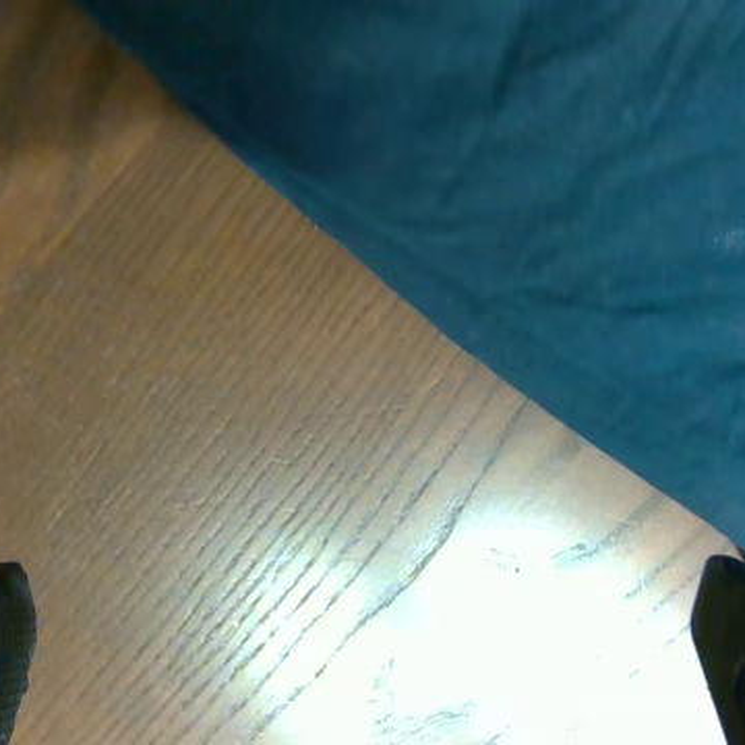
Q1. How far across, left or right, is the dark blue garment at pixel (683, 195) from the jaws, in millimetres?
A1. 102 millimetres to the right

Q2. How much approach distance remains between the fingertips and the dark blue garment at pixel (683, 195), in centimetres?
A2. about 14.3 centimetres

